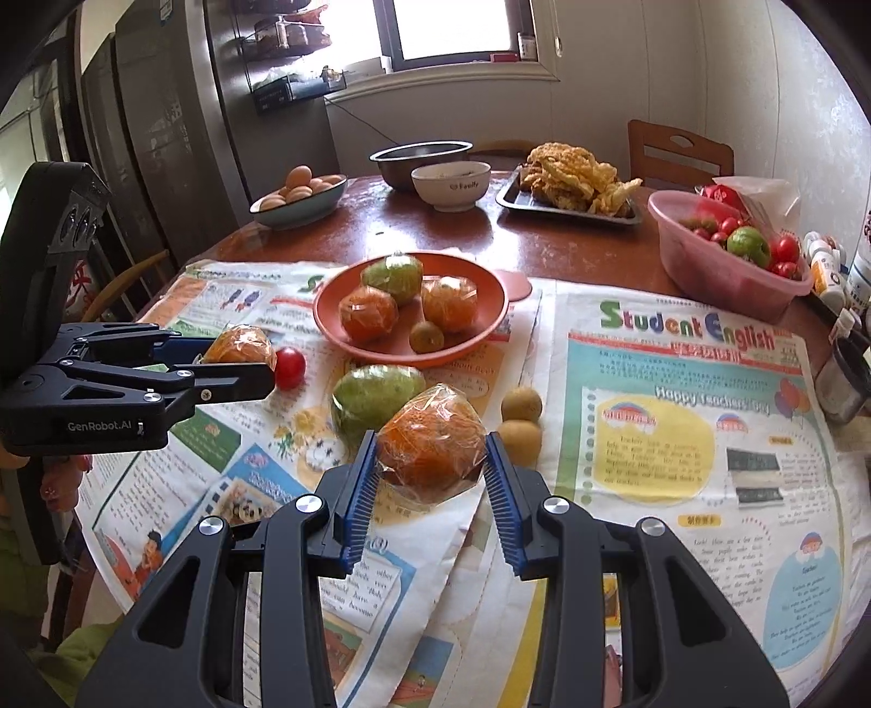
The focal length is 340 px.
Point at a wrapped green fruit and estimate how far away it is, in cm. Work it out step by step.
Pixel: (370, 392)
Edges: (336, 425), (402, 366)
Apparent size = √((402 − 336)² + (425 − 366)²) = 89 px
Actual size ≈ 4.8 cm
Depth = focal length × actual size ÷ apparent size = 340 × 4.8 ÷ 89 = 18.3 cm
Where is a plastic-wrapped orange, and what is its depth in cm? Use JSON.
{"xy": [240, 346], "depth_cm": 14.9}
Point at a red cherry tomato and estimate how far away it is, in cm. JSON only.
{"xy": [290, 368], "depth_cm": 21.9}
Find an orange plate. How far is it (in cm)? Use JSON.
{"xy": [490, 305], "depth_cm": 24.3}
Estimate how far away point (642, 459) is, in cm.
15.4
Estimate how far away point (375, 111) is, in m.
1.033
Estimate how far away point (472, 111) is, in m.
0.986
